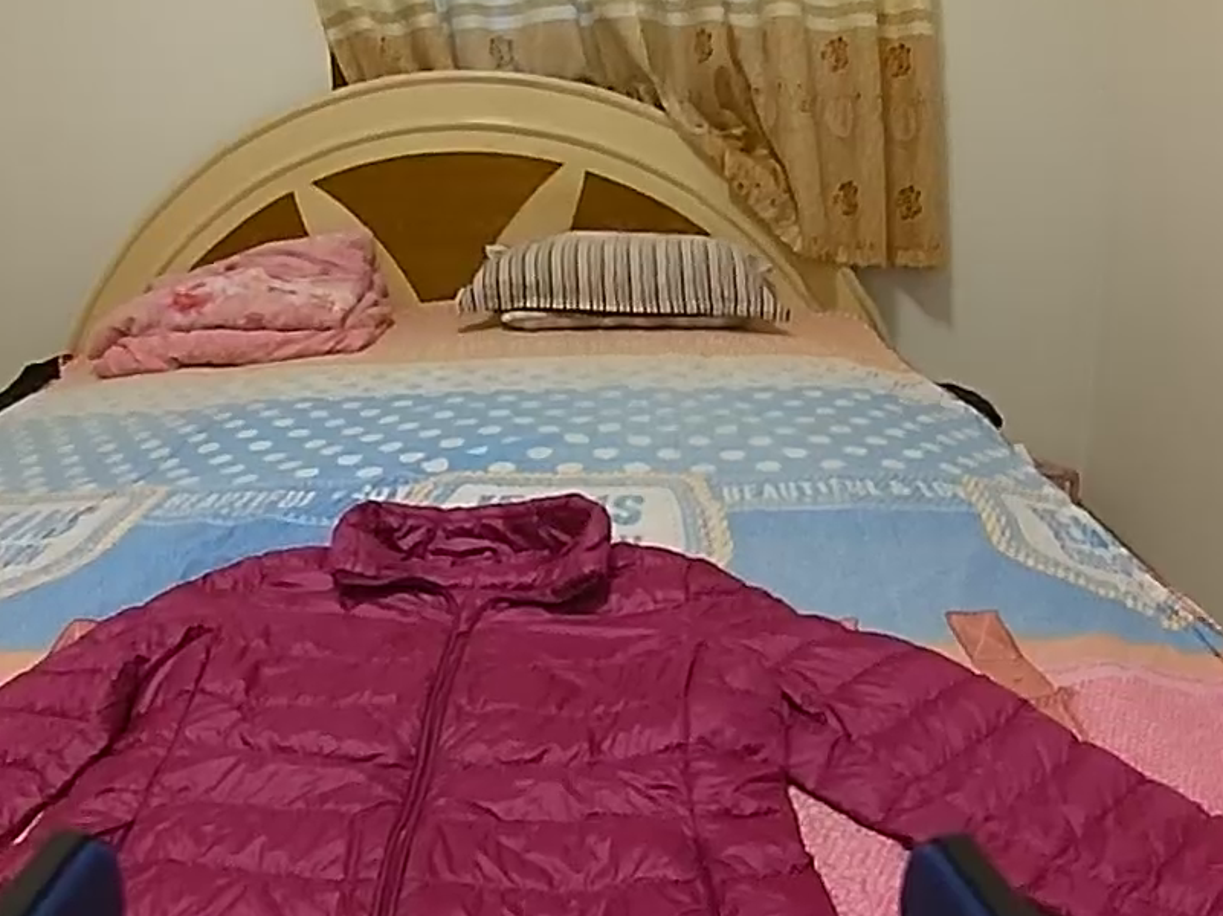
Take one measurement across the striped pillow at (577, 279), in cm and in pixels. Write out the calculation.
Real size ≈ 56.6 cm
Edge pixels: (472, 280), (771, 278)
Apparent size = sqrt((771 - 472)^2 + (280 - 278)^2) = 299 px
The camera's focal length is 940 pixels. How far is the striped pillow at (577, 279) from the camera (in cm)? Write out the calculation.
Depth = focal length * real size / apparent size = 940 * 56.6 / 299 = 177.9 cm
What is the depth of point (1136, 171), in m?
1.59
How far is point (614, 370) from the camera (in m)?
1.44
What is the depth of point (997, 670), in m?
0.58
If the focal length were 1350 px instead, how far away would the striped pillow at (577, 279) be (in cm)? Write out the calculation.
Depth = focal length * real size / apparent size = 1350 * 56.6 / 299 = 255.6 cm
